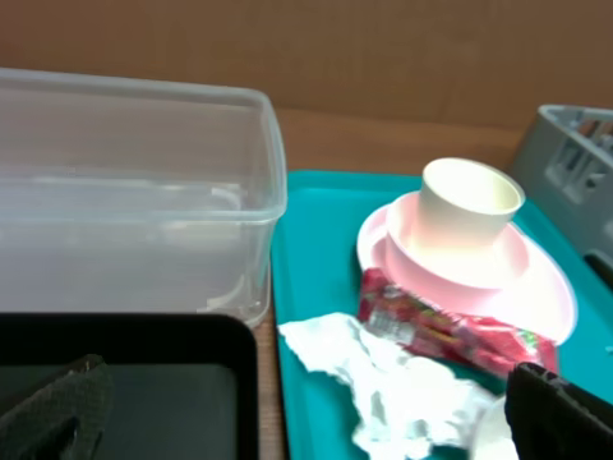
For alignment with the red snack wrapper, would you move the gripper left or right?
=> right
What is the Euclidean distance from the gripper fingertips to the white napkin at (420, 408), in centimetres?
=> 18
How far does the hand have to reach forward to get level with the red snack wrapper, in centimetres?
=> 14
